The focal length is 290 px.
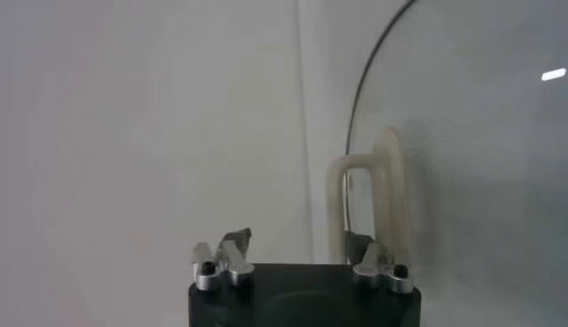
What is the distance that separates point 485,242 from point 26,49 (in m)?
0.706

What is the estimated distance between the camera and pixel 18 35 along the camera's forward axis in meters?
0.505

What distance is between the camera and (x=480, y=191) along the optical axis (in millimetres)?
159

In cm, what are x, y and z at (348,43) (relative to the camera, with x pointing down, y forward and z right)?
(-12.9, 31.2, 6.8)

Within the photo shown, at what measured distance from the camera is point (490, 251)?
156 millimetres

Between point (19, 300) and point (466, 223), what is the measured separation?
2.228ft

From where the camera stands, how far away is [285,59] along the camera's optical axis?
0.570 metres

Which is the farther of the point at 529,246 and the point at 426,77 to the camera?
the point at 426,77

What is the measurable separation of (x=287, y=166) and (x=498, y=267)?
0.433 metres

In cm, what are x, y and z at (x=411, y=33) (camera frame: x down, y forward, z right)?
(-9.2, 20.4, 8.9)

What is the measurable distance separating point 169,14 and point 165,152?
259 millimetres

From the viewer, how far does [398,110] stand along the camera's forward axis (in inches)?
8.98

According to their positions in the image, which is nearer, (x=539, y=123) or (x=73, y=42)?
(x=539, y=123)

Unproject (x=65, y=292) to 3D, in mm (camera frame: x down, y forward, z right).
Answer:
(224, 507, -387)

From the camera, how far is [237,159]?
1.821 ft

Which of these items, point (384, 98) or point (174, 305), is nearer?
point (384, 98)

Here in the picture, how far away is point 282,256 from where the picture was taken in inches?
22.14

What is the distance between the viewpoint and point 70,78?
517 mm

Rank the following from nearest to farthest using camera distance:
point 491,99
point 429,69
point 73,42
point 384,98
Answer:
point 491,99 < point 429,69 < point 384,98 < point 73,42

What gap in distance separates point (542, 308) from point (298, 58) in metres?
0.514

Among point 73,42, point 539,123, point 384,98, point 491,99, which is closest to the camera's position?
point 539,123

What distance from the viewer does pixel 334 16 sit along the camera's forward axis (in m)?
0.346

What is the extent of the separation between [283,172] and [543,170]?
1.496ft
